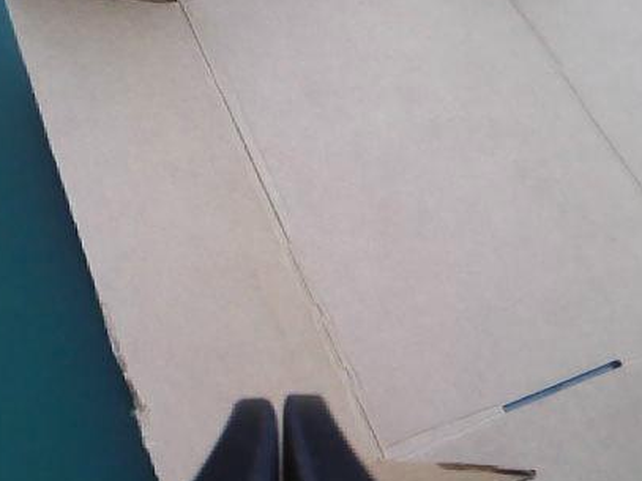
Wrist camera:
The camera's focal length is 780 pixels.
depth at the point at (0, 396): 33.7 centimeters.
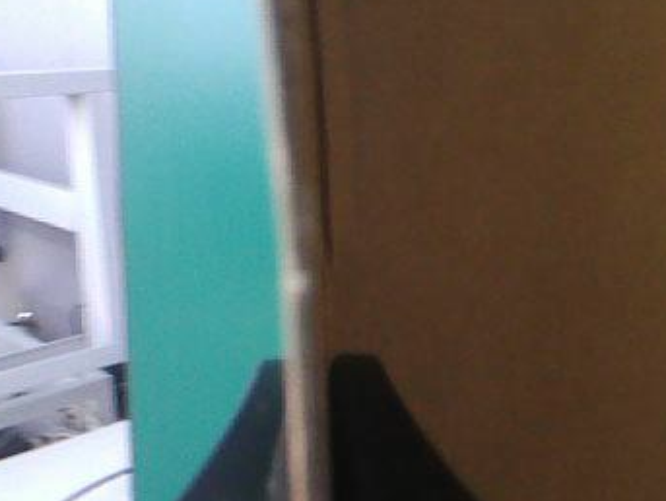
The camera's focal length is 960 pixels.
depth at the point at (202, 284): 51.2 centimeters.
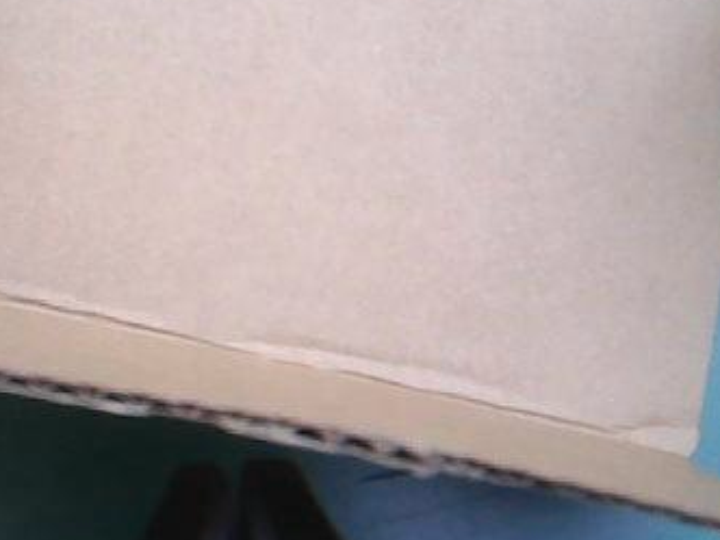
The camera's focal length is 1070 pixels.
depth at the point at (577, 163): 20.9 centimeters.
